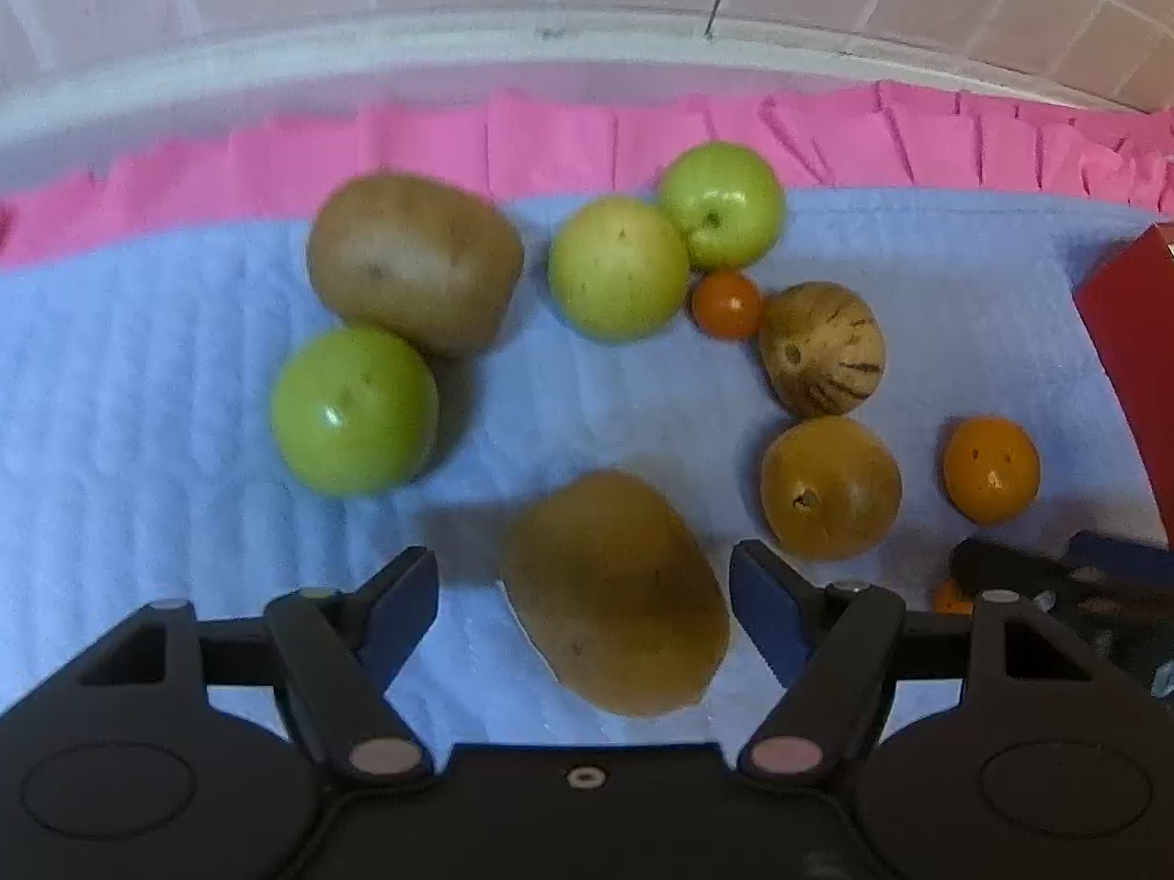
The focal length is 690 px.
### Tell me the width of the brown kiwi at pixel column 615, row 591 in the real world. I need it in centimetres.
Approximately 4.8 centimetres.

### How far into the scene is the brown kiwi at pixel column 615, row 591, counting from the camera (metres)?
Approximately 0.152 metres.

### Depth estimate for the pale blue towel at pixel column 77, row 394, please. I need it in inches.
Approximately 6.7 inches.

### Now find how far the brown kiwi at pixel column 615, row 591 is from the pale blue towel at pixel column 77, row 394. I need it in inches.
Approximately 6.6 inches.

